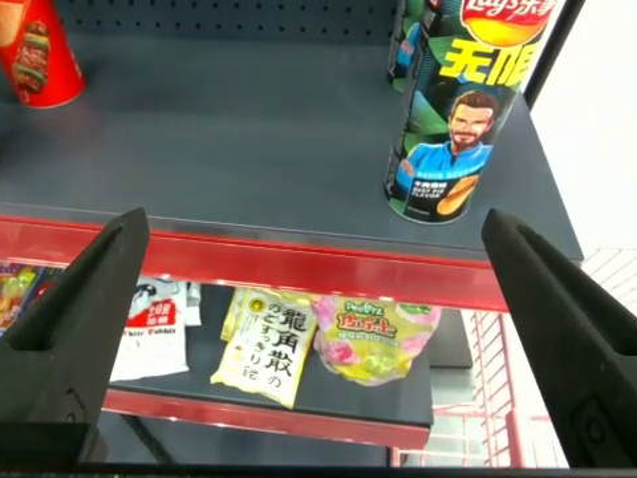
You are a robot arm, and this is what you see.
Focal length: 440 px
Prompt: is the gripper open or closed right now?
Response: it's open

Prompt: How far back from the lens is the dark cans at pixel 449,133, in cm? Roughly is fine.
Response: approx. 26 cm

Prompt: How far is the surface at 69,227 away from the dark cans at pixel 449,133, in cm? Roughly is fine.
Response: approx. 27 cm

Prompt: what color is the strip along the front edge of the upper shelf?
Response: shiny red

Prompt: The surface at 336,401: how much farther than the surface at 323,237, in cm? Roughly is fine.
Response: approx. 34 cm

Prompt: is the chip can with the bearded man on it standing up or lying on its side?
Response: it's standing upright on the shelf.

